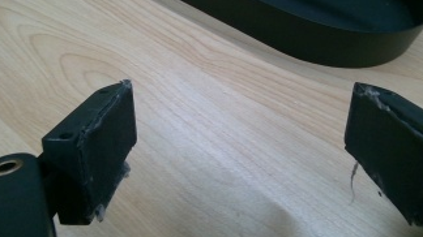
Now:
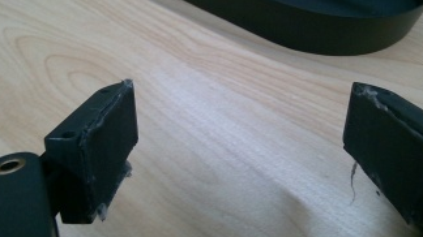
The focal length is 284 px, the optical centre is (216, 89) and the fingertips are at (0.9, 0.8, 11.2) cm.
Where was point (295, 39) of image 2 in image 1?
[303, 50]
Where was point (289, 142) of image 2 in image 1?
[299, 147]
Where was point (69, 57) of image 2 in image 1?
[84, 57]
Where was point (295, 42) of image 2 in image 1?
[303, 53]
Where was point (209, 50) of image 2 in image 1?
[221, 56]
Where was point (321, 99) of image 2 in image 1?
[329, 108]
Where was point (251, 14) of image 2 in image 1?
[262, 25]
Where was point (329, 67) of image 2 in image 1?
[335, 77]
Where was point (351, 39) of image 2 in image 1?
[355, 52]
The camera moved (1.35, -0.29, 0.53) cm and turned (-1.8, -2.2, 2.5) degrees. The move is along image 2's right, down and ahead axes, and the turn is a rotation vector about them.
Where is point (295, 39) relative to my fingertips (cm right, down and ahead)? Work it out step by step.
Match in image 1: (303, 50)
Lens distortion: small
Corrected for the turn = (303, 50) rotated by (1.8, 2.2, -2.5) degrees = (314, 36)
Shift in x = 314 - 295 = 19 px
Pixels from centre = 314 - 216 = 98 px
Depth = (focal length * move right - pixels from centre * move ahead) / shift = (284 * 1.35 - 98 * 0.53) / 19 = (383.4 - 51.94) / 19 = 331.46 / 19 = 17.4 cm
Right of the camera = (x - centre x) * depth / focal length = (295 - 216) * 17.4 / 284 = 4.8 cm
Down from the camera = (y - centre y) * depth / focal length = (39 - 89) * 17.4 / 284 = -3.1 cm
Offset = (right, down, depth) - fingertips = (4.8, -3.1, 17.4) - (0.9, 0.8, 11.2) = (3.9, -3.9, 6.2) cm
Is that point where the fingertips would close? no
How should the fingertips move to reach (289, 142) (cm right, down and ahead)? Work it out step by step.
Match in image 1: (299, 147)
Lens distortion: small
Corrected for the turn = (299, 147) rotated by (1.8, 2.2, -2.5) degrees = (313, 134)
Shift in x = 313 - 289 = 24 px
Pixels from centre = 313 - 216 = 97 px
Depth = (focal length * move right - pixels from centre * move ahead) / shift = (284 * 1.35 - 97 * 0.53) / 24 = (383.4 - 51.41) / 24 = 331.99 / 24 = 13.8 cm
Right of the camera = (x - centre x) * depth / focal length = (289 - 216) * 13.8 / 284 = 3.5 cm
Down from the camera = (y - centre y) * depth / focal length = (142 - 89) * 13.8 / 284 = 2.6 cm
Offset = (right, down, depth) - fingertips = (3.5, 2.6, 13.8) - (0.9, 0.8, 11.2) = (2.6, 1.8, 2.6) cm
Is that point where the fingertips would close? no
